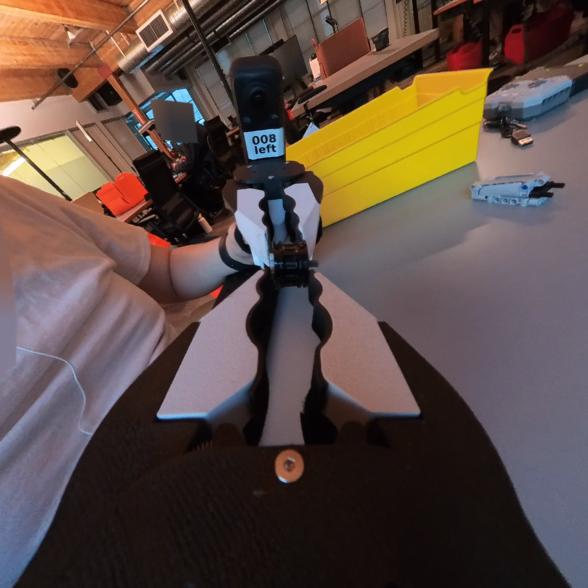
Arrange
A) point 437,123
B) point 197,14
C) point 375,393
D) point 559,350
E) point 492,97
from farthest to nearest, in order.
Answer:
point 197,14 → point 492,97 → point 437,123 → point 559,350 → point 375,393

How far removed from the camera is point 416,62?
51.32 inches

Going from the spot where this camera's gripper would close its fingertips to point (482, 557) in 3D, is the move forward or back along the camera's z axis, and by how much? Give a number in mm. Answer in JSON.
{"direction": "back", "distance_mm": 114}

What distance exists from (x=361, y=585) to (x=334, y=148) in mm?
585

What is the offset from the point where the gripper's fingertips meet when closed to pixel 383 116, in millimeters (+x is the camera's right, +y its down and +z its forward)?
(172, -326, 319)

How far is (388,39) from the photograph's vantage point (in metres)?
1.69

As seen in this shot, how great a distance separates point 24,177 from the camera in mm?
4251

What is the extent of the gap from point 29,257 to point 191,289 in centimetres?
21.9

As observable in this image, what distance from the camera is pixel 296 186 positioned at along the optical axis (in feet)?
0.75

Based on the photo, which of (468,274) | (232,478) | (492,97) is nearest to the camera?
(232,478)

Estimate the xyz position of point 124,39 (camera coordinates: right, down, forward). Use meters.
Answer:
(-3.392, -5.098, 4.945)

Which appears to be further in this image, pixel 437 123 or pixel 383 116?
pixel 383 116

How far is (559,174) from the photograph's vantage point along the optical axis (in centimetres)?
26.3

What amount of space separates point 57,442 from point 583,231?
46.4cm

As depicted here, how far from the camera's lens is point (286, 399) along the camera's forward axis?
215mm

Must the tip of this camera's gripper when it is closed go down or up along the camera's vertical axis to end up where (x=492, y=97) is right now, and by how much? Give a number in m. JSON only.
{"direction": "up", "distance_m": 0.302}

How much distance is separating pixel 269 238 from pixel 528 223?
0.25 metres

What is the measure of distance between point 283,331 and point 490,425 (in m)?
0.19

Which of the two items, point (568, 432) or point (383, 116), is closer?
point (568, 432)

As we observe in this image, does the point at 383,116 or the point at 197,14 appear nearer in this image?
the point at 383,116

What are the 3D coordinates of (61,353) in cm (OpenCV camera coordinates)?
(-21.4, 5.4, 22.7)

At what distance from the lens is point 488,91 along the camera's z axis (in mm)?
2225

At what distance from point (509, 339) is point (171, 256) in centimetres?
47.9

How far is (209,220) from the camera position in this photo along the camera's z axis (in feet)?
11.39

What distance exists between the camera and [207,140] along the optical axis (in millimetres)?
2820

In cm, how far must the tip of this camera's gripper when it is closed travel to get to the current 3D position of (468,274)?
17.7

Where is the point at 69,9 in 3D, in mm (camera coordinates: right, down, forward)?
(-3449, -4360, 3783)
